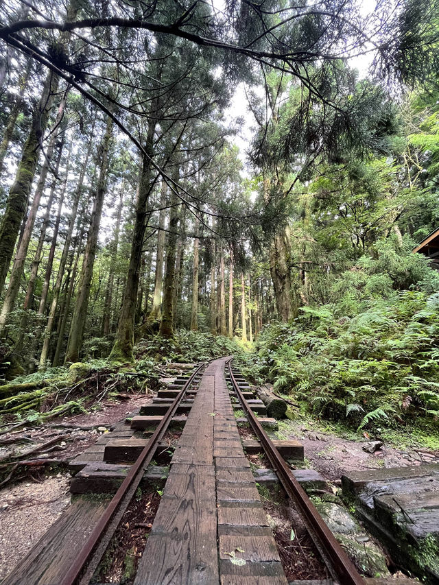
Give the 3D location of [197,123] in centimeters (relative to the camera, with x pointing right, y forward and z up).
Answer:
(-108, 1165, 844)

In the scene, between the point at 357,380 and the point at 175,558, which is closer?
the point at 175,558

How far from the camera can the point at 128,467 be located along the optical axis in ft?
7.81

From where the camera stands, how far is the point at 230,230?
6777mm

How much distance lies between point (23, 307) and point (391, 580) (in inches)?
558

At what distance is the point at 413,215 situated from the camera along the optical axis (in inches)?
390

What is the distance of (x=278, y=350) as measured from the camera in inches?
339

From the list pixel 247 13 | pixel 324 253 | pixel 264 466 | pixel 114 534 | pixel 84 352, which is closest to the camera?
pixel 114 534

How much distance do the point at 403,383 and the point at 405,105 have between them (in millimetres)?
10188

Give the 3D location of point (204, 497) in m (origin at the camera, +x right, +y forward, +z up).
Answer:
(-0.13, 1.93, -1.70)

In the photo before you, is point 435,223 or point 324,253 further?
point 435,223

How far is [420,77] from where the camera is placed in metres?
3.28

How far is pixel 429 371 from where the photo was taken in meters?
4.31

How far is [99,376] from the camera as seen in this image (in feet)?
21.0

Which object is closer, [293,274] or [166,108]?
[166,108]

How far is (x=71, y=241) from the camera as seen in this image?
18.4 metres

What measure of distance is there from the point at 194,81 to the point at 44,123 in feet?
12.6

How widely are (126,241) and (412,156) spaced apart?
1944 centimetres

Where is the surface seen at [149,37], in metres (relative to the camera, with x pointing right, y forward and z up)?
(-1.37, 4.59, 5.03)

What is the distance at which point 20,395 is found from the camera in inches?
205

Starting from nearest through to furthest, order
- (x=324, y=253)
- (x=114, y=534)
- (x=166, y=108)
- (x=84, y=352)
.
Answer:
1. (x=114, y=534)
2. (x=166, y=108)
3. (x=324, y=253)
4. (x=84, y=352)

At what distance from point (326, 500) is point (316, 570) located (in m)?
0.82

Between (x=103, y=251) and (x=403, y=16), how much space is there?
2170cm
